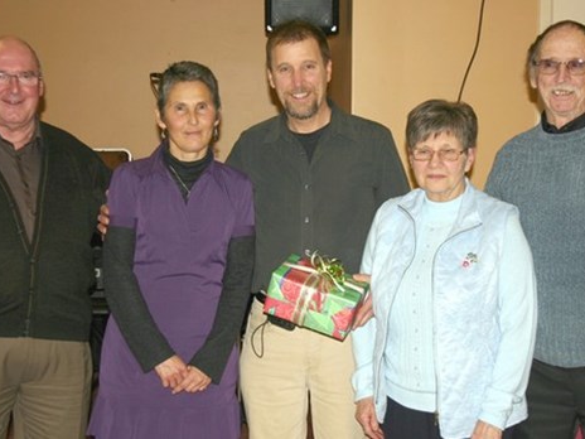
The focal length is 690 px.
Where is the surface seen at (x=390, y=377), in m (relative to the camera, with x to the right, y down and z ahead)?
(0.26, 0.43, 1.85)

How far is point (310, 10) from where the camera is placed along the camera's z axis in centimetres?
324

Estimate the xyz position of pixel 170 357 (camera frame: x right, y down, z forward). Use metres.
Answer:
(-0.34, 0.38, 1.92)

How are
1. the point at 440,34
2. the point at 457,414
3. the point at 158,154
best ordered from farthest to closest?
1. the point at 440,34
2. the point at 158,154
3. the point at 457,414

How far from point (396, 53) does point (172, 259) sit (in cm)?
164

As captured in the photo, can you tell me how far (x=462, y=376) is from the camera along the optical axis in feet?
5.62

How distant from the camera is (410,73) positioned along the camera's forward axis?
3.11m

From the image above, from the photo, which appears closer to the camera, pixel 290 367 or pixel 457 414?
pixel 457 414

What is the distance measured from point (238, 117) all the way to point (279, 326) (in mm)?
2973

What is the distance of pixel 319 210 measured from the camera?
221cm

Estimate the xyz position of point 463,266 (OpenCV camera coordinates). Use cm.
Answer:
(43, 12, 174)

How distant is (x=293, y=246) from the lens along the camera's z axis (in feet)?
7.23

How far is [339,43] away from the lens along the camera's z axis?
12.0 ft

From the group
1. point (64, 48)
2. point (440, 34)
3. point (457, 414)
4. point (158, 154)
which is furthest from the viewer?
point (64, 48)

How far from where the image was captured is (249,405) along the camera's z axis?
2.20m

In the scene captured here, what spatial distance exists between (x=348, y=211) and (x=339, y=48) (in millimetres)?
1679

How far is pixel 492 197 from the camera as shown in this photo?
189cm

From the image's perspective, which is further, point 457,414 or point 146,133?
point 146,133

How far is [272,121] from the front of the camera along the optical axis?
7.71 ft

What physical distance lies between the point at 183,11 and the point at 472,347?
3.80 m

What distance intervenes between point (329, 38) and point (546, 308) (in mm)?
2287

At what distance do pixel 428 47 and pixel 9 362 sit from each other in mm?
2155

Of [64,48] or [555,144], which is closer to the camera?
[555,144]
